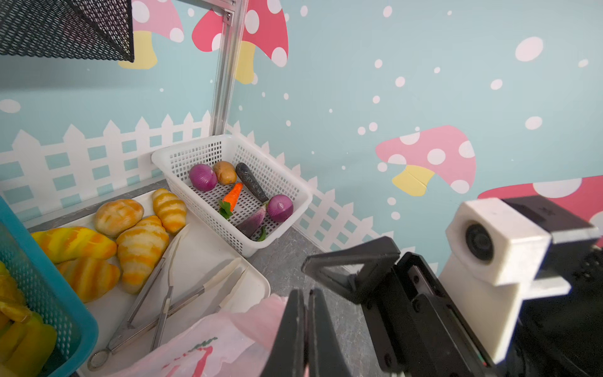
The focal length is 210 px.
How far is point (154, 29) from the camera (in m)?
0.428
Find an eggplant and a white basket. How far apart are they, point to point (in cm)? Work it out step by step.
Eggplant: pixel (243, 172), depth: about 63.9 cm
White basket: pixel (231, 148), depth: about 68.8 cm
Offset across the image: about 9.3 cm
Depth offset = 68.8 - 63.9 = 4.9 cm
Straight-line distance = sqrt(offset across the image^2 + depth offset^2) = sqrt(9.3^2 + 4.9^2) = 10.5 cm
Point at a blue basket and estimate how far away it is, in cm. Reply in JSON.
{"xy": [72, 338], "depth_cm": 25.7}
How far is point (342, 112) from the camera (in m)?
0.499
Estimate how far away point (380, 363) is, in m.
0.160
